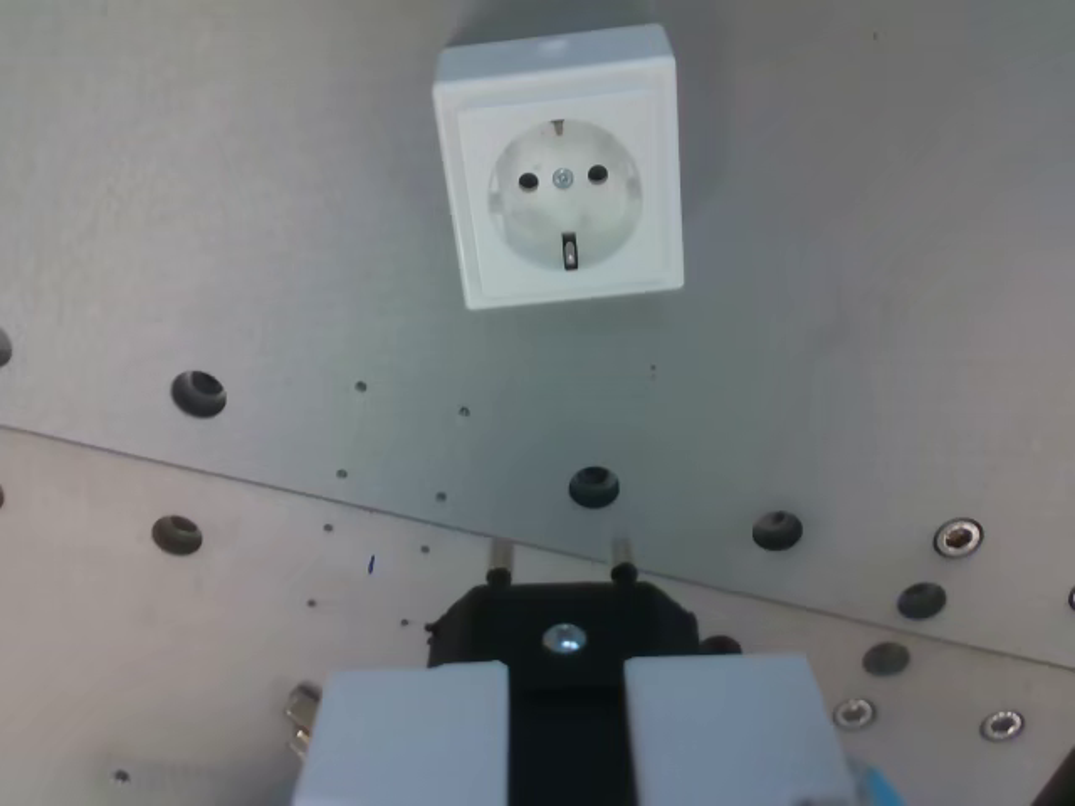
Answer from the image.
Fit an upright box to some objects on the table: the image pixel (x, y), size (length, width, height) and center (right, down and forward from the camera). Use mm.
1. white power socket: [560, 155], [62, 59, 53], [7, -67, 283] mm

